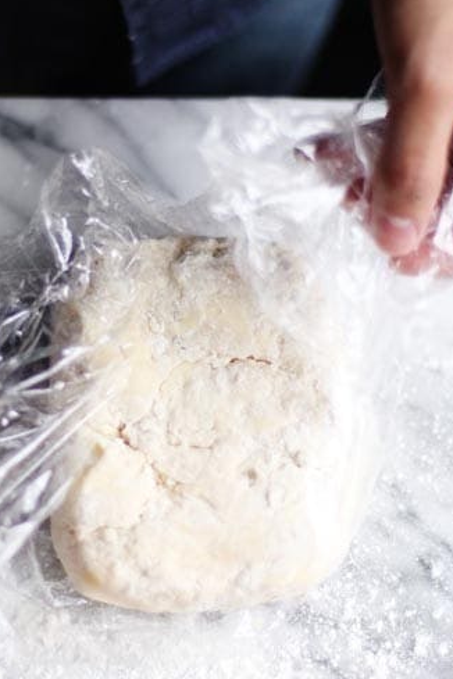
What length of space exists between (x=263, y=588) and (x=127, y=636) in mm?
91

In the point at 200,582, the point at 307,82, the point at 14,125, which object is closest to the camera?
the point at 200,582

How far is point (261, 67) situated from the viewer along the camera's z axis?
115 cm

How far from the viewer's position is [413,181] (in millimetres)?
761

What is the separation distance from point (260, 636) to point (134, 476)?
14 cm

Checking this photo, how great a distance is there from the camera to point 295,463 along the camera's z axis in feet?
2.57

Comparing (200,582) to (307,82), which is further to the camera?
(307,82)

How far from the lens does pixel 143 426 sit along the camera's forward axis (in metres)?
0.79

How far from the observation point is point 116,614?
0.81 m

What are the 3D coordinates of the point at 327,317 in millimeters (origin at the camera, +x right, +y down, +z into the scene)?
(56, -13, 808)

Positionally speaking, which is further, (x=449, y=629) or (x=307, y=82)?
(x=307, y=82)

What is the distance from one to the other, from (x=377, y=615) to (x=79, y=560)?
20 cm

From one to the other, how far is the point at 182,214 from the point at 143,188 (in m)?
0.04

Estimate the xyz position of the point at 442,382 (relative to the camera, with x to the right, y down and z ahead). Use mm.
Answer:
(137, 27, 921)

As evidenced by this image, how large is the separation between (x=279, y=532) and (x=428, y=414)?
0.59 ft

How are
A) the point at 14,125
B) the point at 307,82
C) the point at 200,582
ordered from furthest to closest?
the point at 307,82
the point at 14,125
the point at 200,582

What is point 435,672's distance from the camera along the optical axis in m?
0.85

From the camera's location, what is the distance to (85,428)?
0.78 meters

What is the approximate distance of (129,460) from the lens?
778 millimetres

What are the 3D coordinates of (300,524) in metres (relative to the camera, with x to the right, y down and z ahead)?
(0.04, 0.10, 0.77)

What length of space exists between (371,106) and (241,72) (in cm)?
27

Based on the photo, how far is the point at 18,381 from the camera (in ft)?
2.68
